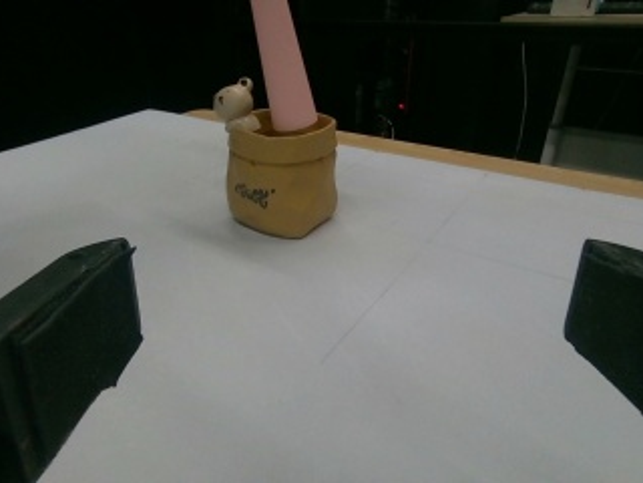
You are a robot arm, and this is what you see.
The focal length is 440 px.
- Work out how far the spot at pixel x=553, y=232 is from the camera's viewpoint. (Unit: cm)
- Roughly 31.7 centimeters
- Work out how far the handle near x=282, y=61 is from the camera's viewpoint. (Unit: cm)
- Roughly 28.5 centimeters
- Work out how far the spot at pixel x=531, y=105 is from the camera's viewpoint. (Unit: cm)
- Roughly 154.1 centimeters
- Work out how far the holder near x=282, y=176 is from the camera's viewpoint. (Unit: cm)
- Roughly 29.5 centimeters
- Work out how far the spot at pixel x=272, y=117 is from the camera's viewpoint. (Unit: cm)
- Roughly 30.7 centimeters
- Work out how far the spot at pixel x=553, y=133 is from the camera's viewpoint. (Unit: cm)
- Roughly 151.7 centimeters
